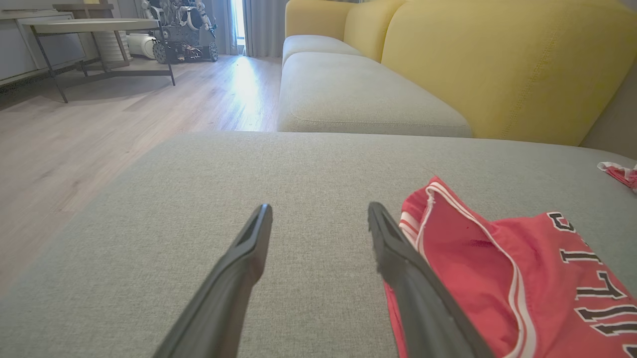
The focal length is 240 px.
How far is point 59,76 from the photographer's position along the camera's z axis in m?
1.96

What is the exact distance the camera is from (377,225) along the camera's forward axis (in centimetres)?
9.2

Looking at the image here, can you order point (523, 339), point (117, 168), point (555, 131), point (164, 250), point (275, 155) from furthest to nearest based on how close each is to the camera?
point (117, 168)
point (555, 131)
point (275, 155)
point (164, 250)
point (523, 339)

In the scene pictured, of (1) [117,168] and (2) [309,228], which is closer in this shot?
(2) [309,228]

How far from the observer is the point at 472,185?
0.33m

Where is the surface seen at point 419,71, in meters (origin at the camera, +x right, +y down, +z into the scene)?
(0.448, -0.525, 1.067)

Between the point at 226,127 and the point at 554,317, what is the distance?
144.9 cm

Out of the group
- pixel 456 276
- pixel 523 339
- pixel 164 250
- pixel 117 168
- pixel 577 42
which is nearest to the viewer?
pixel 523 339

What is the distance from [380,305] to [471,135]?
2.368 feet

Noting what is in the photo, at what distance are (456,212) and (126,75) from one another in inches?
103.16

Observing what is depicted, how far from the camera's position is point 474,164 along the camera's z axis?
14.93 inches

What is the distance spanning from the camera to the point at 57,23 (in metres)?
1.32

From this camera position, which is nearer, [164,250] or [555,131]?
[164,250]

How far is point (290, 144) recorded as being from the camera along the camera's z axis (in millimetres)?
419

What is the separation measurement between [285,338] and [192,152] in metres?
0.32

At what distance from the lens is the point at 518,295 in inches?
6.96

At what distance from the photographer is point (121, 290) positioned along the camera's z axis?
0.645ft

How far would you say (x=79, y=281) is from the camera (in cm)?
20.3

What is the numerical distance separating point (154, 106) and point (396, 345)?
1.89 m

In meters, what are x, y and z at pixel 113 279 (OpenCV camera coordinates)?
(-0.178, 0.078, 0.204)

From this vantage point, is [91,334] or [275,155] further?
[275,155]

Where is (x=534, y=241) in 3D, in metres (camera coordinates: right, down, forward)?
(0.185, 0.045, 0.201)

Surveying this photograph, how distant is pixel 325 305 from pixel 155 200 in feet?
0.77
